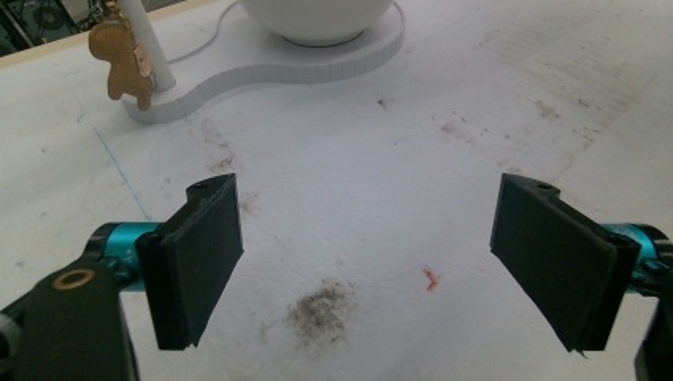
- How far into the scene is the tan gingerbread-shaped charm at (123, 61), counting from the camera? A rough figure will do.
- Approximately 20 cm
- Straight-line distance, the spot at pixel (197, 323) to the tan gingerbread-shaped charm at (123, 61)? A rough figure will do.
- Approximately 18 cm
- Measure the straight-line distance from the spot at pixel (523, 130) to the spot at pixel (662, 181). A rough figure will do.
- Approximately 8 cm
- Let me know the depth of the spot at pixel (523, 130). A rough figure will do.
- Approximately 23 cm
- How far does the camera sit from the spot at pixel (607, 151)? A rough figure will do.
- Approximately 22 cm
- is the camera less than 12 cm away from the spot at pixel (197, 323)
- Yes
